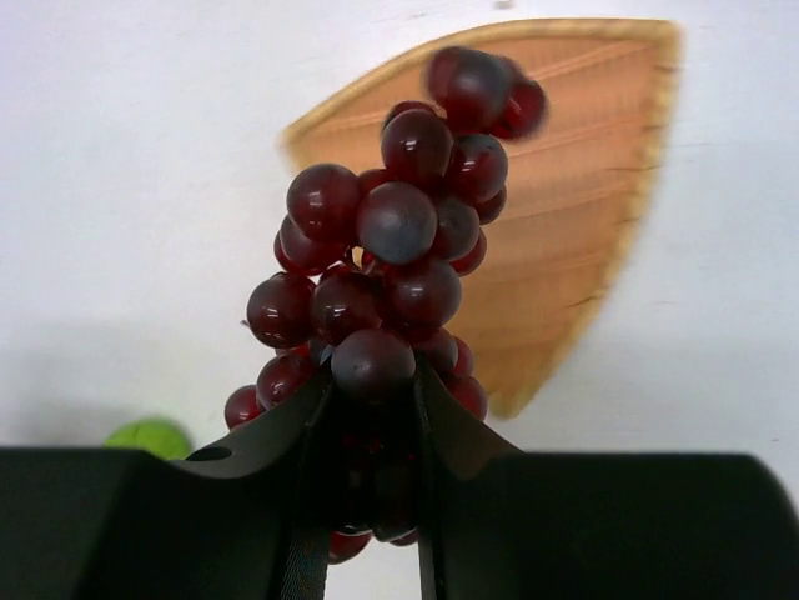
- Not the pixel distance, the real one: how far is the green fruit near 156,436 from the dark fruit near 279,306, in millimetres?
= 330
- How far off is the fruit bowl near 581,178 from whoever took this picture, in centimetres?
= 28.1
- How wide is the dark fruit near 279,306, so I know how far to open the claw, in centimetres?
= 1.8
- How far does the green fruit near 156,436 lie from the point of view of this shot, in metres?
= 0.401
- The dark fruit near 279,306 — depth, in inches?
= 5.4
